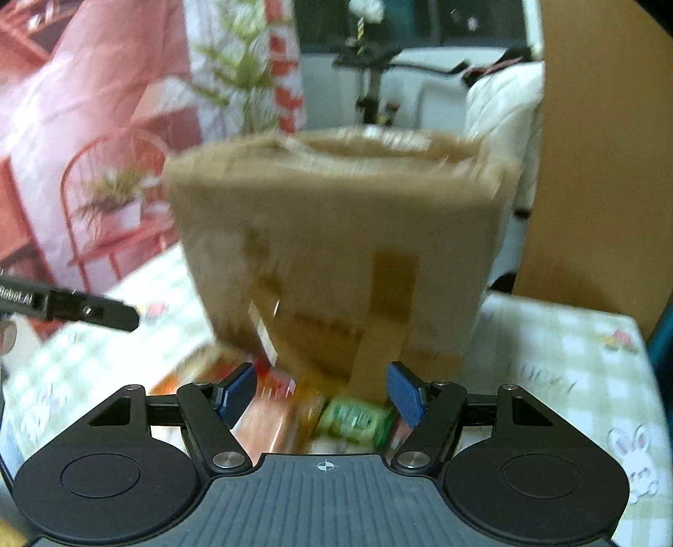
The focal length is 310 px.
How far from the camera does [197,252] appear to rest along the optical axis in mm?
298

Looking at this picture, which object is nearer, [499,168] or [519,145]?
[499,168]

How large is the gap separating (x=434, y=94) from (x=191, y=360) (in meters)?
1.402

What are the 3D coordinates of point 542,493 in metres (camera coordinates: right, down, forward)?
(0.040, 0.037, 0.038)

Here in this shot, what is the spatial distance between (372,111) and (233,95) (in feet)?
2.011

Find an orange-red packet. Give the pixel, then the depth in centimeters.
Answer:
(261, 417), 23.6 centimeters

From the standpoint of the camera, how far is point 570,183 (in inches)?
15.75

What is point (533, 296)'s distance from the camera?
56.4cm

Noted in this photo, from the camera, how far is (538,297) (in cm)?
55.4

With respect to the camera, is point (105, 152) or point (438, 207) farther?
point (105, 152)

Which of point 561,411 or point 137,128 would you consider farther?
point 137,128

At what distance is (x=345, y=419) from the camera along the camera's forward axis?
0.907 feet

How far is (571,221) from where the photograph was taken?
426 mm

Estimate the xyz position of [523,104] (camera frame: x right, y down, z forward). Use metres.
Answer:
(0.442, -0.414, 0.501)

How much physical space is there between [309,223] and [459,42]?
1.560 metres

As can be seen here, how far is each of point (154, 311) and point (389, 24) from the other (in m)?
1.833

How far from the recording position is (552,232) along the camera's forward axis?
473 mm

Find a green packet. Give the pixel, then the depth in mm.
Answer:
(356, 419), 275 mm

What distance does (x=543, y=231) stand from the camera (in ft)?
1.609
